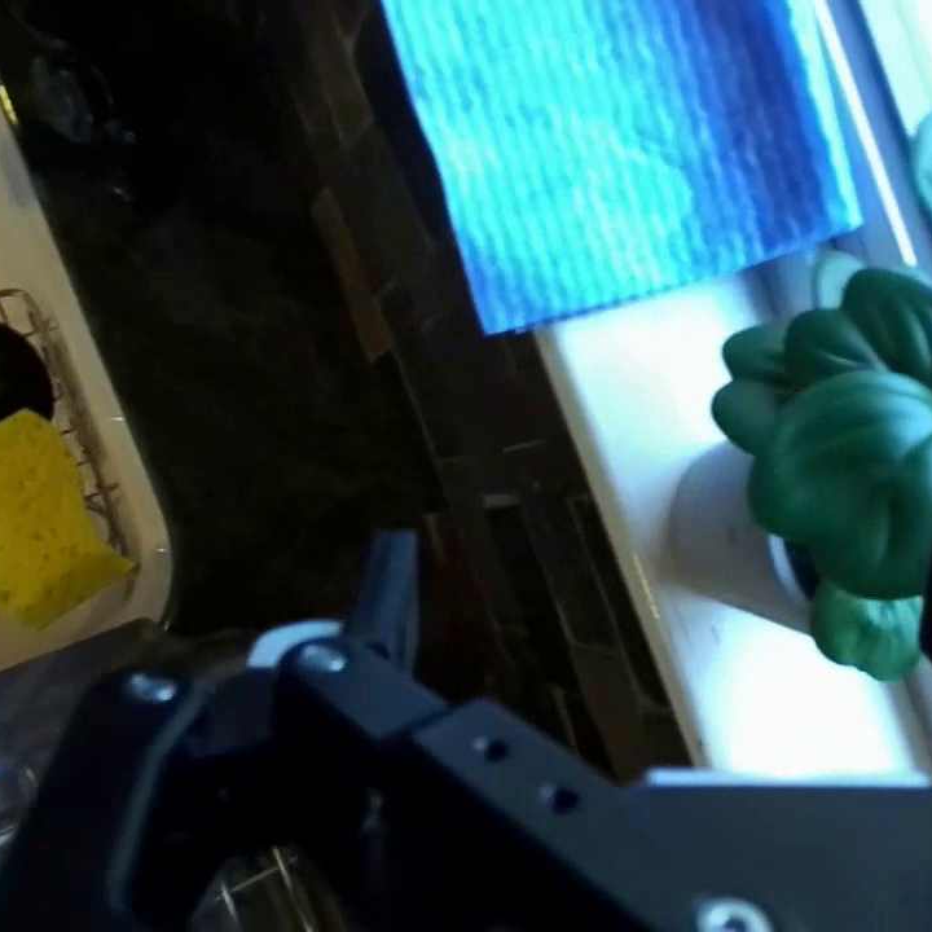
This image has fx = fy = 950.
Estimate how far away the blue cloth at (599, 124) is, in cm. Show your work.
Actual size ~ 13.8 cm
Endpoints: (438, 169), (823, 64)
Size in the image = sqrt((823 - 438)**2 + (169 - 64)**2) = 399 px
Distance = focal length * actual size / size in the image = 950 * 13.8 / 399 = 32.9 cm
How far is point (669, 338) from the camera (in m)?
0.338
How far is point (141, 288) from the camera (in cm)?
54.1
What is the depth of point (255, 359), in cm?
56.0
